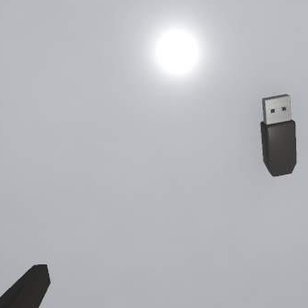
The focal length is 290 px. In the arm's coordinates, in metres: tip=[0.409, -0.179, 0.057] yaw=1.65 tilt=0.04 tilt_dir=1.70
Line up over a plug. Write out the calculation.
Plug: pixel (278, 135)
Spot straight below the gripper: (189, 178)
Offset right in the image ≈ 0.040 m
Offset up in the image ≈ 0.026 m
Image right, in the arm's axes = (cos(yaw), sin(yaw)) = (cos(1.65), sin(1.65)) = (-0.079, 0.997)
Image up, in the arm's axes = (-sin(yaw), cos(yaw)) = (-0.997, -0.079)
Move = offset right × image right + offset up × image up = 0.040 × (-0.079, 0.997) + 0.026 × (-0.997, -0.079) = (-0.029, 0.038) m
Target = tip + move = (0.409, -0.179) + (-0.029, 0.038) = (0.380, -0.141) m
Distance to move = √((-0.029)² + 0.038²) = 0.048 m
Lined up already (within 0.02 m)? 0.048 ≥ 0.02, so no
